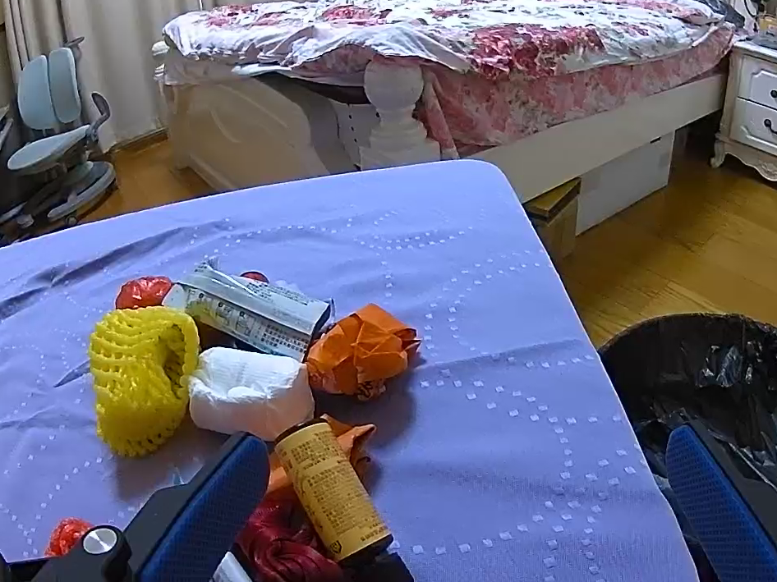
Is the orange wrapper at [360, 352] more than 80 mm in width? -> Nope.
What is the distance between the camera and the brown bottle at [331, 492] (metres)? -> Estimated at 0.157 m.
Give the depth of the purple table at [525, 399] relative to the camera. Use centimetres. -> Estimated at 22.9 cm.
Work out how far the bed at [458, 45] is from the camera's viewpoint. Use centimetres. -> That's 78.8 cm.
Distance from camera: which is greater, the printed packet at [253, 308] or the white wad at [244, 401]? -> The printed packet is the farther one.
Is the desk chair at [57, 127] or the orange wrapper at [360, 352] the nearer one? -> The nearer one is the orange wrapper.
